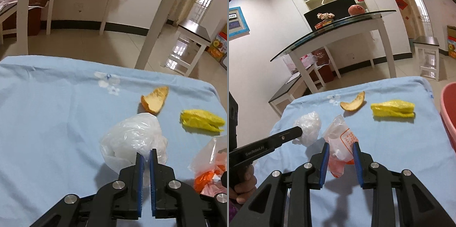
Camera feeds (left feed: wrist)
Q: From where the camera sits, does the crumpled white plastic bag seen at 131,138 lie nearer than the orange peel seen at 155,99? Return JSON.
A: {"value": true}
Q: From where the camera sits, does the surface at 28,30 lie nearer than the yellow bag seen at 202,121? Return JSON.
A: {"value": false}
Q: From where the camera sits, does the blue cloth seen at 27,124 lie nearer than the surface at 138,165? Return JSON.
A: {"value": false}
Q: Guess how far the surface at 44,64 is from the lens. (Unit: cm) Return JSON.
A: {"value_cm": 26.0}
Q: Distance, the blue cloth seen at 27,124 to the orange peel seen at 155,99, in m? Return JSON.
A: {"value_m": 0.216}
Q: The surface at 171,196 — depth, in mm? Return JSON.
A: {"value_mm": 70}
